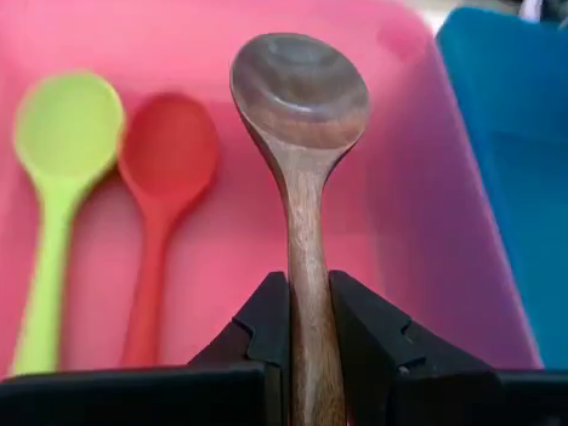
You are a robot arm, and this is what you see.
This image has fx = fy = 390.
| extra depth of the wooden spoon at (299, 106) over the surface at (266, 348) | 58 mm |
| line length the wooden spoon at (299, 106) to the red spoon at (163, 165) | 79 mm |
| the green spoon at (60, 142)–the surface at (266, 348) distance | 147 mm |
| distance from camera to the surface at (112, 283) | 156 mm |
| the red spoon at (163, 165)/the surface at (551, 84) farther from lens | The surface at (551, 84) |
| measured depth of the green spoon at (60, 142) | 165 mm |
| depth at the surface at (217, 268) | 170 mm |
